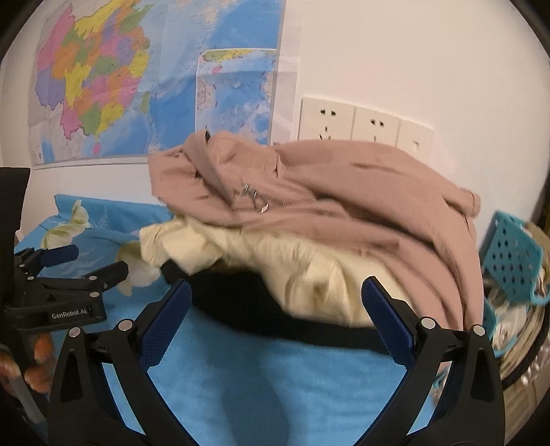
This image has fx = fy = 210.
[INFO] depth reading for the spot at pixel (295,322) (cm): 25.3
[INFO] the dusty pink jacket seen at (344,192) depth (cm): 22.6
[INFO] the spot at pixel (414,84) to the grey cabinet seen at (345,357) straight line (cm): can't see any grey cabinet
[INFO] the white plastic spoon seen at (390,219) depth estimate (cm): white plastic spoon not found
